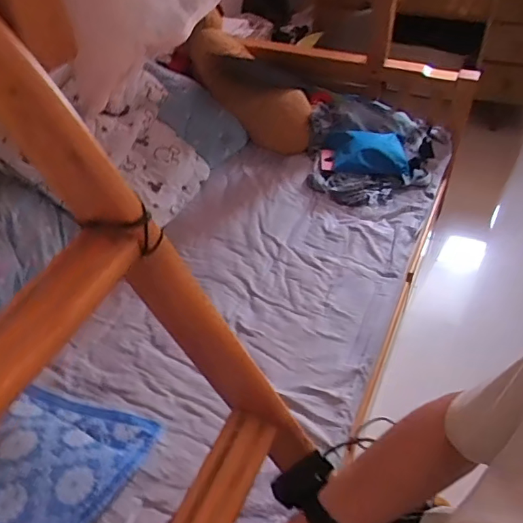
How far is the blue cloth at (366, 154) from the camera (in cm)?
186.2
